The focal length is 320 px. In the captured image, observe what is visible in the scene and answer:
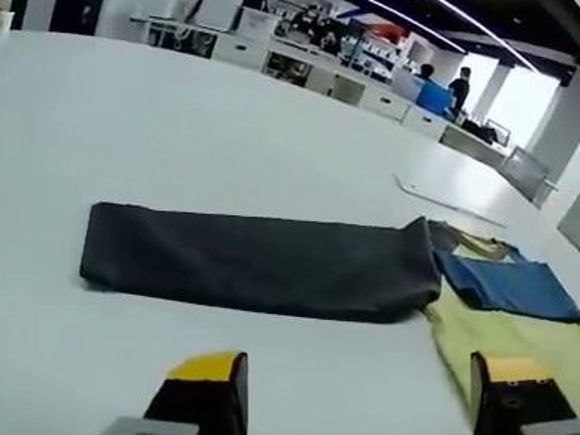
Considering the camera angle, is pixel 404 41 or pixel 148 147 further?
pixel 404 41

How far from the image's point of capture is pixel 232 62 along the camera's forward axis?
6.546 ft

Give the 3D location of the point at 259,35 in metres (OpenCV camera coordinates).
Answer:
(-0.275, -1.276, 1.965)

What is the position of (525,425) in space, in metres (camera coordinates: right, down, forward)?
(0.055, 0.053, 0.049)

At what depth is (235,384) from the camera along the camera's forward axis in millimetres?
90

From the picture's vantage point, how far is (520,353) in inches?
9.17

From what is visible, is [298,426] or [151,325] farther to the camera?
[151,325]

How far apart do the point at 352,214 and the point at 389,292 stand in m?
0.126

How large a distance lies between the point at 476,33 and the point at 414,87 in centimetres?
429.7

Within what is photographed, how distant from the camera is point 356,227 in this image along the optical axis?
13.43 inches

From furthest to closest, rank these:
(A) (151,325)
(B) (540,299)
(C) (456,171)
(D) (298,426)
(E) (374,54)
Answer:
(E) (374,54) > (C) (456,171) > (B) (540,299) > (A) (151,325) > (D) (298,426)

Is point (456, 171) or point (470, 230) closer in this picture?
point (470, 230)

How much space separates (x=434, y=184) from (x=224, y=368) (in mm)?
592

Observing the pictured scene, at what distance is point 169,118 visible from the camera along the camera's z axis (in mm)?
426

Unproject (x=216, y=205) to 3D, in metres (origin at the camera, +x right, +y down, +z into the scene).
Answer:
(-0.071, -0.011, 0.294)

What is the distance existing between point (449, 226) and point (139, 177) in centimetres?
40.9

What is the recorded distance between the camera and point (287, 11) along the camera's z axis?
215.73 inches

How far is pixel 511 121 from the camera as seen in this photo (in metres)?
4.529

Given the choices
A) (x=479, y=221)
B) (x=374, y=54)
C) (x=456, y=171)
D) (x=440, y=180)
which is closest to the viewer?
(x=479, y=221)

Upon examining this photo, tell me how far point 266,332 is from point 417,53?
5918 mm

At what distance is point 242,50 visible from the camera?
6.423 feet

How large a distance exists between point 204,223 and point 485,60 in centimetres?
703.4

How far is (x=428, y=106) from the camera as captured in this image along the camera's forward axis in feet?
8.005
